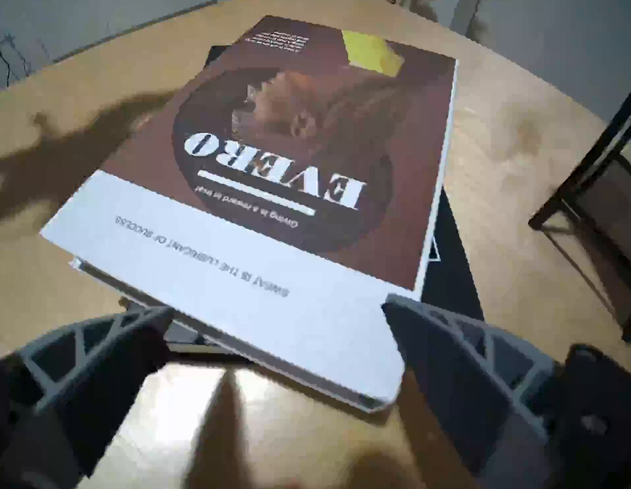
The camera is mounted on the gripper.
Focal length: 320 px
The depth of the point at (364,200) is 14.7 cm.
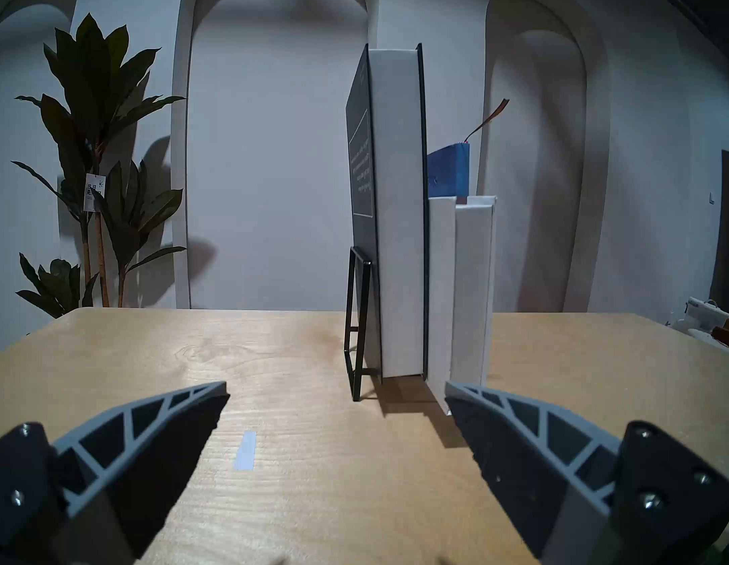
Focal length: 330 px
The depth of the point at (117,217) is 104.5 cm.
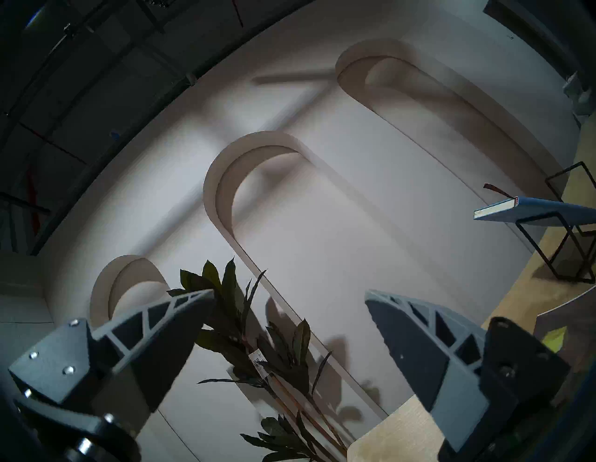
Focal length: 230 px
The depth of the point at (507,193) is 136.4 cm.
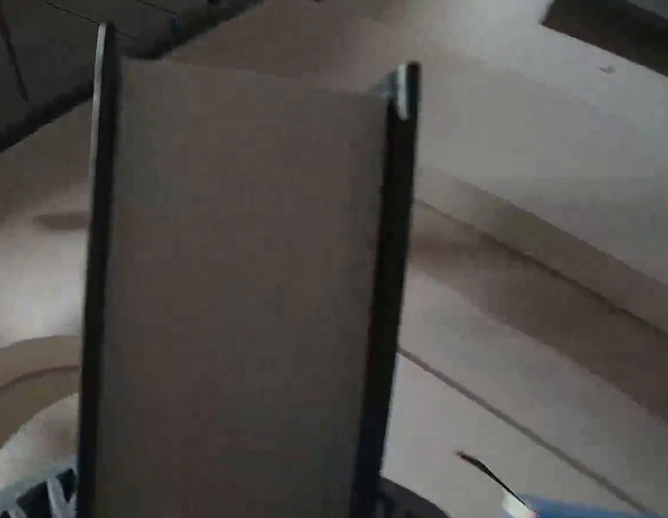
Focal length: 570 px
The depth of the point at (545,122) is 247.2 cm.
